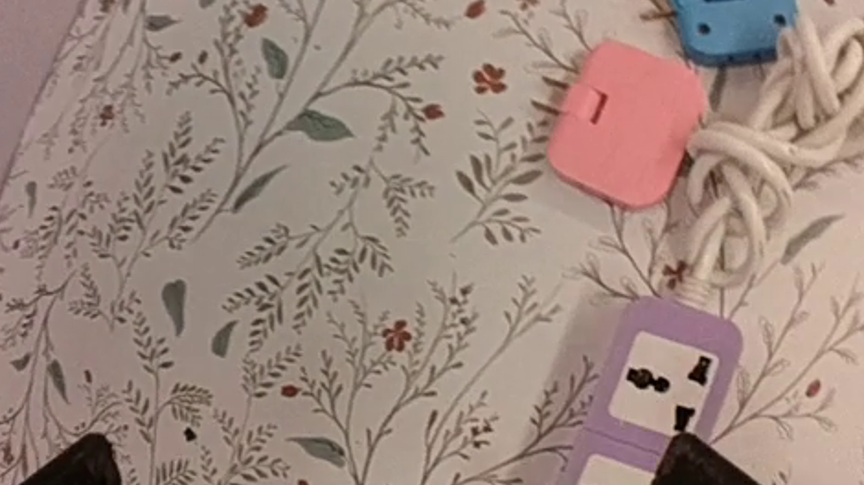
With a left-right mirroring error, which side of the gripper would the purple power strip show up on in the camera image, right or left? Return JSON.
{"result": "left"}
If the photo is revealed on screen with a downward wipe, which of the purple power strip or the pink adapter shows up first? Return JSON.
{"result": "the pink adapter"}
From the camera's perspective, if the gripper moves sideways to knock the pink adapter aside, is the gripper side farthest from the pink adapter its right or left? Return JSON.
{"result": "left"}
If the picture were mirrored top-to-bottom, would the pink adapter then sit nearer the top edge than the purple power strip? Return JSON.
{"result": "no"}
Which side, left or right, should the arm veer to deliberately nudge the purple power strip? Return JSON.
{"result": "right"}
